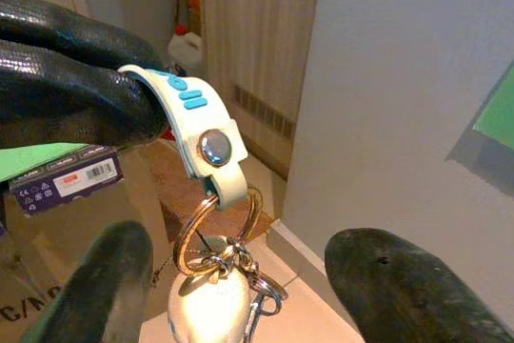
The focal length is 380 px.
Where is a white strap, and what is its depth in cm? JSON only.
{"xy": [195, 123], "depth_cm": 8.4}
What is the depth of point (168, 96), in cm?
8.4
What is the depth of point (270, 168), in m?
1.10
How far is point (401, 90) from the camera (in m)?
0.50
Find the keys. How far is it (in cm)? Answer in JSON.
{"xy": [219, 304], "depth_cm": 12.0}
